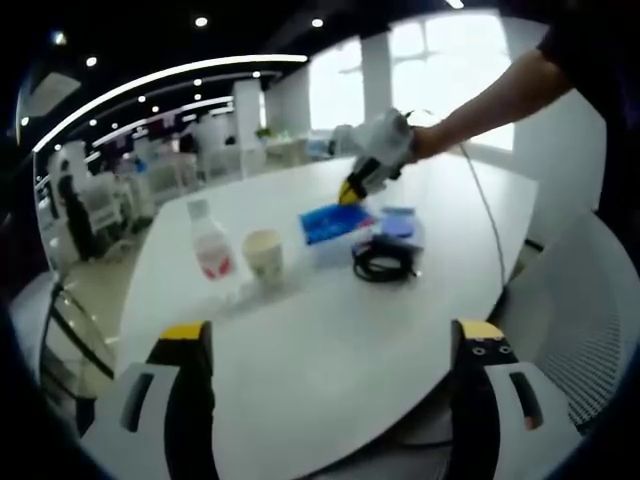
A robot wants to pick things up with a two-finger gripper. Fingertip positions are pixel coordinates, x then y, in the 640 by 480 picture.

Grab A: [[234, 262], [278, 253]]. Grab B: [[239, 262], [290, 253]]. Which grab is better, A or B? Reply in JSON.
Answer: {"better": "B", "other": "finger_hits_object"}

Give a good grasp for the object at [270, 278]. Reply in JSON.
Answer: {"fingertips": [[240, 262], [288, 250]]}

